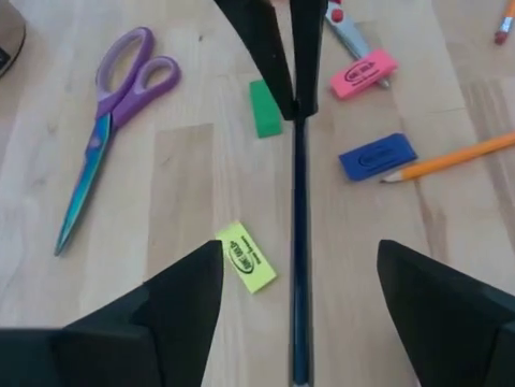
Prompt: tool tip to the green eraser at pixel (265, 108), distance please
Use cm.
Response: 18.0 cm

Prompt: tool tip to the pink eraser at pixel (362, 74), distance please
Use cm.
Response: 19.4 cm

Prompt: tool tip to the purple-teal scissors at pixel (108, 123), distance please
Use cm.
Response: 23.6 cm

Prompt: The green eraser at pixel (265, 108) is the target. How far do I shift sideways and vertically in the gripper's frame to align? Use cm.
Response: 1.5 cm left, 2.8 cm up

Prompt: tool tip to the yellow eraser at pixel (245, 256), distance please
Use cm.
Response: 11.9 cm

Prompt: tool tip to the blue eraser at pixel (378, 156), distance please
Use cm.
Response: 14.8 cm

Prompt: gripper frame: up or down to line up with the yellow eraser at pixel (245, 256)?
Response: down

